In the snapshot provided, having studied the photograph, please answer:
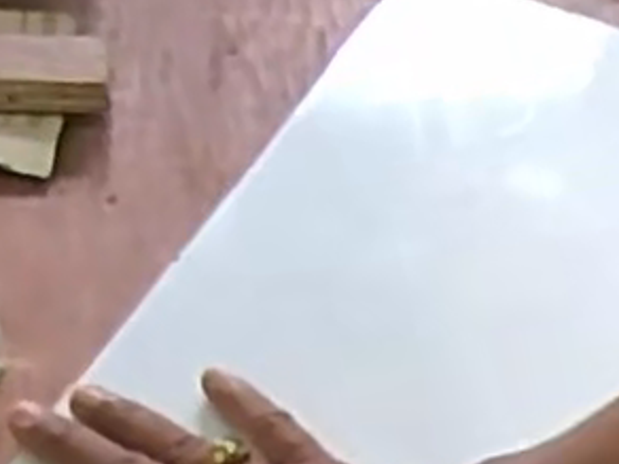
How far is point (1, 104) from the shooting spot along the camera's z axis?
71.9 cm

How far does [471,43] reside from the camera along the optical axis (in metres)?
0.752

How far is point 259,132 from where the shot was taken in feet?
2.403

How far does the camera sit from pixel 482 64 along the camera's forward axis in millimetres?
742

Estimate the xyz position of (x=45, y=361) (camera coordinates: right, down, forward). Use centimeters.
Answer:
(-11.0, 5.4, 61.6)

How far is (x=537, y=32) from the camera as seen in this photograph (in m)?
0.770

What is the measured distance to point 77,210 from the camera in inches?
27.00

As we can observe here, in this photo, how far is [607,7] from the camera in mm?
846

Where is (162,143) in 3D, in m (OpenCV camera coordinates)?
(-0.071, -0.043, 0.715)

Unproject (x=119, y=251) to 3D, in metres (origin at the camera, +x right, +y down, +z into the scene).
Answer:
(-0.086, 0.009, 0.677)

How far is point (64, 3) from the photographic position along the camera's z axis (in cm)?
81.0

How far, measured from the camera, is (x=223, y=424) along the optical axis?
55.1 centimetres
